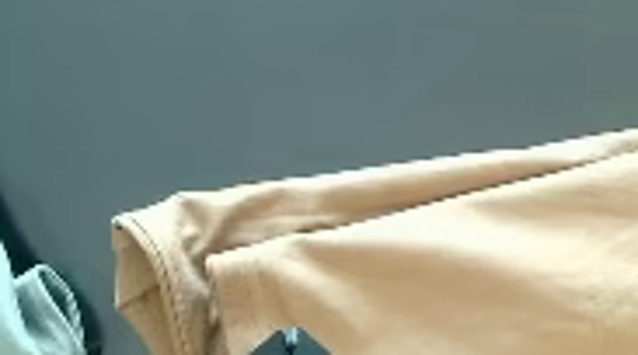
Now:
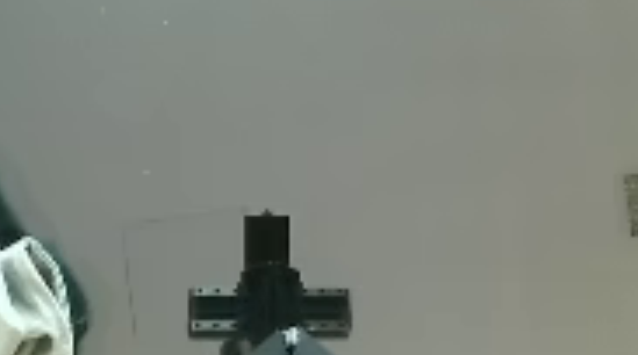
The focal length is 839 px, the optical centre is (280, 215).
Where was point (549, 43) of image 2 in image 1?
[549, 62]
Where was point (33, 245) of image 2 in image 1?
[46, 272]
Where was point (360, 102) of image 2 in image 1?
[365, 124]
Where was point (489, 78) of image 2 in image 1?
[492, 97]
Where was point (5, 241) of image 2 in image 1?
[19, 269]
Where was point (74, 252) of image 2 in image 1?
[87, 278]
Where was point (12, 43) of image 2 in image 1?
[23, 75]
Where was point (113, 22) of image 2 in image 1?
[121, 52]
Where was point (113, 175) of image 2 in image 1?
[124, 201]
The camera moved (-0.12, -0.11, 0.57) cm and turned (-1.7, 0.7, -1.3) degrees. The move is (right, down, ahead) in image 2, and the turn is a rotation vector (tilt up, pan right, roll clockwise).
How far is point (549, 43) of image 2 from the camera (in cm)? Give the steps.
Match in image 1: (549, 62)
Lens distortion: small
Corrected for the turn = (549, 62) rotated by (1.7, -0.7, 1.3) degrees = (543, 43)
Parallax in x = 543 - 549 = -6 px, too small to triangulate
Depth by eye: about 40.6 cm
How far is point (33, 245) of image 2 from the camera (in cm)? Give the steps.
Match in image 1: (46, 272)
Lens distortion: small
Corrected for the turn = (46, 272) rotated by (1.7, -0.7, 1.3) degrees = (34, 242)
Parallax in y = 242 - 245 = -3 px, too small to triangulate
Depth by eye: about 39.2 cm
